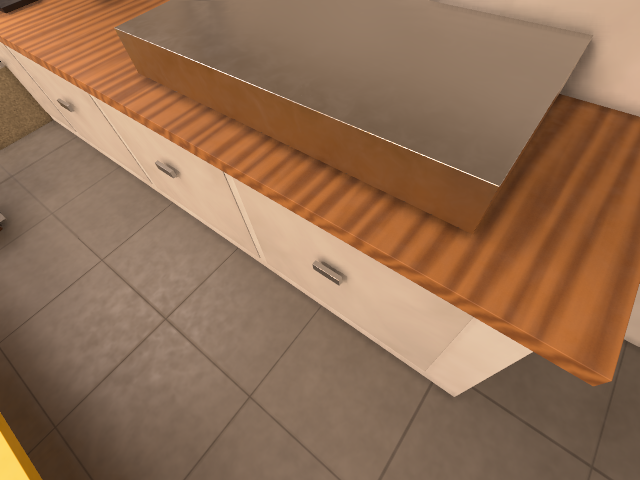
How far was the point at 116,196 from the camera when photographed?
7.114 feet

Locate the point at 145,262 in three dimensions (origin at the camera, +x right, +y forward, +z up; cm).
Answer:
(-99.0, 186.2, -12.8)

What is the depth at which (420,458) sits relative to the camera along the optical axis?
1.27m

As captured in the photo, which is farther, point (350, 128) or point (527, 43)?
point (527, 43)

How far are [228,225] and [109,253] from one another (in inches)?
32.27

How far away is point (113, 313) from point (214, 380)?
68.1 centimetres

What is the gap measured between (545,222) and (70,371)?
6.493 ft

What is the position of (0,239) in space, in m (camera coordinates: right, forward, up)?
(-1.977, 2.030, 0.003)

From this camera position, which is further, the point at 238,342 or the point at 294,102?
the point at 238,342

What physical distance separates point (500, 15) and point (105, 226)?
221.2 cm

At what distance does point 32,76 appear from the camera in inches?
80.77

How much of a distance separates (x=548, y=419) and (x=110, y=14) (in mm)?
2569

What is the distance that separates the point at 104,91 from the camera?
113.9cm

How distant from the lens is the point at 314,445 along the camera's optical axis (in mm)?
1318

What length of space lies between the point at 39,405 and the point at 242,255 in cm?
111.7

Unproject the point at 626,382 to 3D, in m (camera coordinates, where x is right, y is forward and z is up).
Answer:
(1.277, 1.367, -0.593)

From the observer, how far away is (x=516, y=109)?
69.1 cm

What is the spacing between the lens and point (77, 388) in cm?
150.3

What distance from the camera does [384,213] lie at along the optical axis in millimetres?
763

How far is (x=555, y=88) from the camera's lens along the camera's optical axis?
2.367ft

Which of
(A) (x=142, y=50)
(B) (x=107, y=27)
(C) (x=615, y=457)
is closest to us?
(A) (x=142, y=50)

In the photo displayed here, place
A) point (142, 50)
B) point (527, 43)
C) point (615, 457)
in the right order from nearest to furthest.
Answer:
1. point (527, 43)
2. point (142, 50)
3. point (615, 457)

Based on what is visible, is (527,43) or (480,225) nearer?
(480,225)
